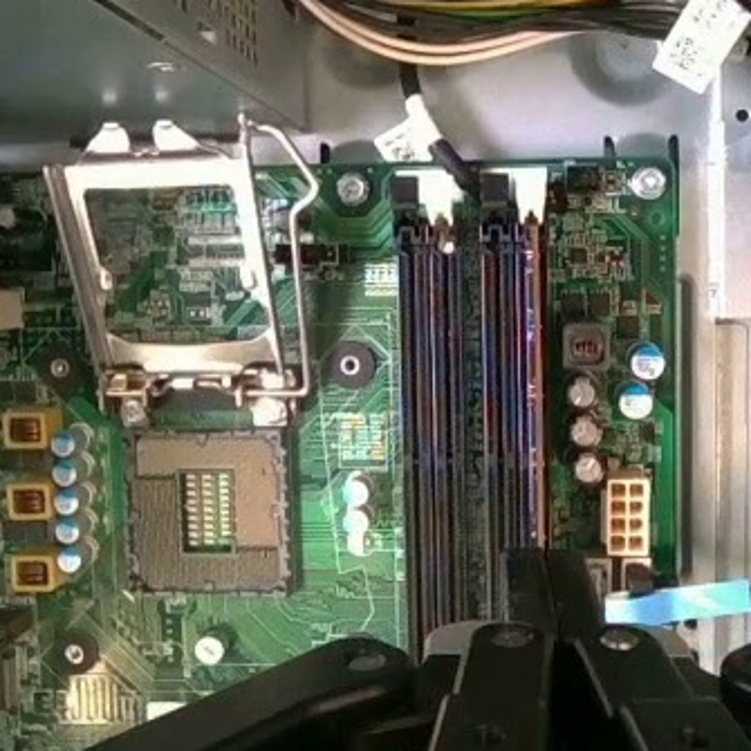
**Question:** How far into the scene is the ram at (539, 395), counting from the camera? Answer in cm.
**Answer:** From the viewpoint of this photo, the ram at (539, 395) is 21 centimetres away.

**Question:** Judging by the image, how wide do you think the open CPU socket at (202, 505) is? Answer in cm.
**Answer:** A grasp on the open CPU socket at (202, 505) requires a jaw opening of about 4 centimetres.

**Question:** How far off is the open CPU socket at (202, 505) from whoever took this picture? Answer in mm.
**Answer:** The camera is separated from the open CPU socket at (202, 505) by 224 millimetres.

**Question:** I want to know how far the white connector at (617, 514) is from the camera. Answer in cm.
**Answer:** The white connector at (617, 514) sits 21 centimetres from the camera.

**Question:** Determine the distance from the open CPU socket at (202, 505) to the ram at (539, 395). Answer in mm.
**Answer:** Measured point to point, the open CPU socket at (202, 505) and the ram at (539, 395) are 90 millimetres apart.

